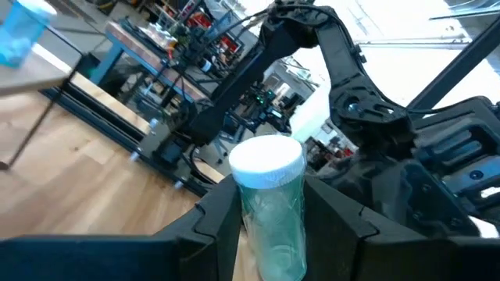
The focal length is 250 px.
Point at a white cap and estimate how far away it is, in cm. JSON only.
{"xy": [266, 158], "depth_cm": 9.6}
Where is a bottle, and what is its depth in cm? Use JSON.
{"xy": [32, 14], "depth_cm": 21.3}
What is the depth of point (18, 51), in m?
0.224
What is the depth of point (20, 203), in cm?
28.6
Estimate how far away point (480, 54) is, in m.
0.516
